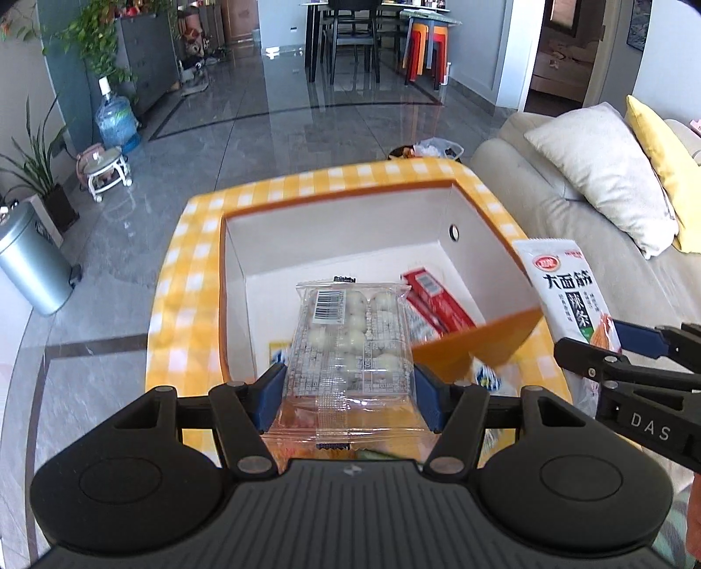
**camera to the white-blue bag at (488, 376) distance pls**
26.9 cm

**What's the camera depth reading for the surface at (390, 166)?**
60.1 cm

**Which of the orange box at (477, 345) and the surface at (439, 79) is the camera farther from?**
the surface at (439, 79)

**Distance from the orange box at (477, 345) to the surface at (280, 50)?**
458.6 cm

